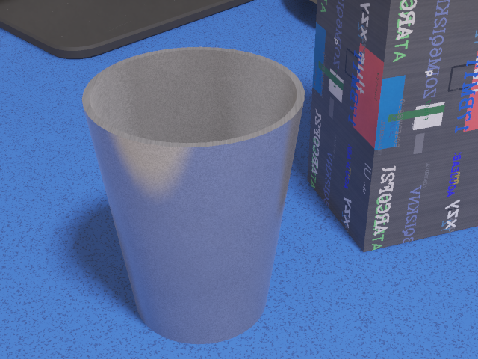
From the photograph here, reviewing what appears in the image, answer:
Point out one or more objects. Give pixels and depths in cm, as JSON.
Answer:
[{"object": "cup", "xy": [196, 192], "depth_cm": 27.9}]

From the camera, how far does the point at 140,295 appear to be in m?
0.33

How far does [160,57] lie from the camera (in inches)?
13.12

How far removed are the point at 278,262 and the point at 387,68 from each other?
0.11m

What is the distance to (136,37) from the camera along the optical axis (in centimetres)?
60.9

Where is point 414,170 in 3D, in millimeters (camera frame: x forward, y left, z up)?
(369, -84, 4)

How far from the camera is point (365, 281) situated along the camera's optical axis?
14.52 inches

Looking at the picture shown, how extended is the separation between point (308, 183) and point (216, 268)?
0.484 ft

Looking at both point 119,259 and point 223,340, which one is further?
point 119,259

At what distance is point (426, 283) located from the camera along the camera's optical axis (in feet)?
1.21

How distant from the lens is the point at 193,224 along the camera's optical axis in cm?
28.9

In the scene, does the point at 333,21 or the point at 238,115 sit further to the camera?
the point at 333,21

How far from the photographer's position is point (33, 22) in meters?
0.62

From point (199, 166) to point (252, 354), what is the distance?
100mm

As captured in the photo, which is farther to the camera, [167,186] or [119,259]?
[119,259]

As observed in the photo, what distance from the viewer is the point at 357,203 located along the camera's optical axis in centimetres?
38.2

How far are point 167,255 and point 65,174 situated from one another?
168 mm

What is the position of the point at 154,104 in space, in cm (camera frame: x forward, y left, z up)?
(34.0, 3.8, 3.3)
